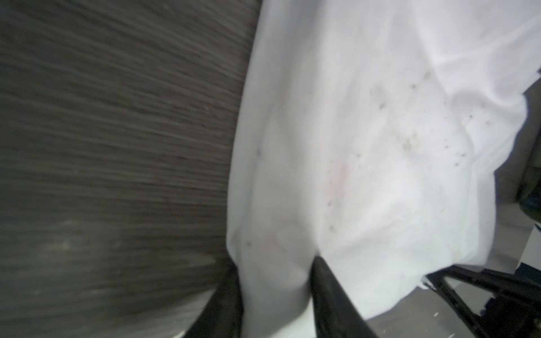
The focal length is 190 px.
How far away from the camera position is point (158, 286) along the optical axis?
0.079 meters

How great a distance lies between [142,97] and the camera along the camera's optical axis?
6.3 cm

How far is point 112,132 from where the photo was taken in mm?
61

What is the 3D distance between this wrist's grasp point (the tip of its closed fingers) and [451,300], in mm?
143

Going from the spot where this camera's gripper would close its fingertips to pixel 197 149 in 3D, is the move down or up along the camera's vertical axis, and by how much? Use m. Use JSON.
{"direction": "up", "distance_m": 0.056}

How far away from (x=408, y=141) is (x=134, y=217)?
122 millimetres

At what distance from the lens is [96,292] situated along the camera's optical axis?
70mm

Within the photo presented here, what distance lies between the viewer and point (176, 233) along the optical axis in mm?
78

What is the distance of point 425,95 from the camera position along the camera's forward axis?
8.8 centimetres

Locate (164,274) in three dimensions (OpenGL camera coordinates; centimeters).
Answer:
(-4.6, -4.3, -7.9)

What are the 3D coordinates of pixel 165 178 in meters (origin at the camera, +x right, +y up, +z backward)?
(-0.041, -0.005, -0.072)

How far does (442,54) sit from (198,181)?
0.394 ft

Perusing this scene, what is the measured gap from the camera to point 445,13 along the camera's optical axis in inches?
3.13

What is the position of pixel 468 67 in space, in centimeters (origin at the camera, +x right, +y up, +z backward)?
(9.9, 4.6, -9.6)

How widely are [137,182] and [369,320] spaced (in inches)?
7.01

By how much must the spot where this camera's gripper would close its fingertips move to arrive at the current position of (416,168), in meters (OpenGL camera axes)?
(0.075, 0.049, -0.004)

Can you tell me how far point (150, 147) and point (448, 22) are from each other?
13.1cm

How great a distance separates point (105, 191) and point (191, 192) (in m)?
0.027

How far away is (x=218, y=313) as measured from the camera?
62mm

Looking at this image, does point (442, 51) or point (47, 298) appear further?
point (442, 51)

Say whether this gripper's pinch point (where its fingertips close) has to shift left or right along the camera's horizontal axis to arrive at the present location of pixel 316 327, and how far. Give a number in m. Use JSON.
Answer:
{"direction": "right", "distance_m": 0.019}

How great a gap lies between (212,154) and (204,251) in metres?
0.042

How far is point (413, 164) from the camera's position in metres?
0.097
